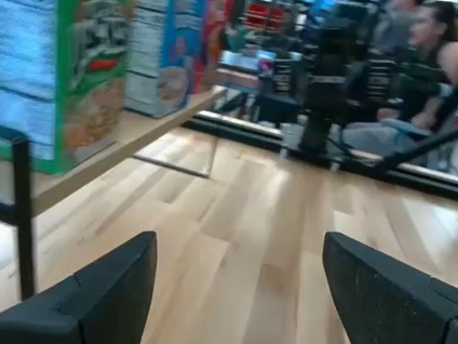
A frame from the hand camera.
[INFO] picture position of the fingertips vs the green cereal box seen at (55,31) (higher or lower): lower
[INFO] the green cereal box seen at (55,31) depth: 15cm
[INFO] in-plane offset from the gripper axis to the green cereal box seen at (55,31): 8cm to the left; 7cm up
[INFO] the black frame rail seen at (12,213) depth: 16cm
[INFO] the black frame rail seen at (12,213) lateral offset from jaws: 10cm to the left
